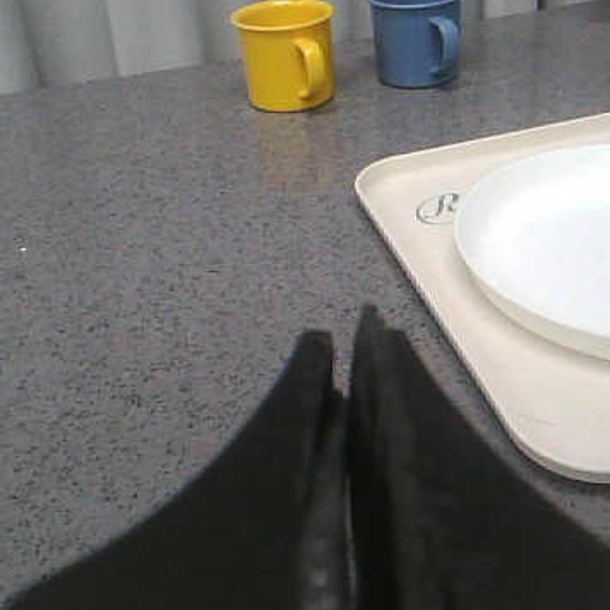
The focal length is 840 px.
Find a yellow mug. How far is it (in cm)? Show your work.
Pixel: (285, 35)
Opposite edges: (244, 54), (331, 54)
Size in pixels = 331 - 244 = 87 px
Real size ~ 6.6 cm
Depth = focal length * real size / size in pixels = 840 * 6.6 / 87 = 63.7 cm
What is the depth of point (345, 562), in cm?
7.8
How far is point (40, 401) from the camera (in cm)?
36.0
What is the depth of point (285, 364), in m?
0.370
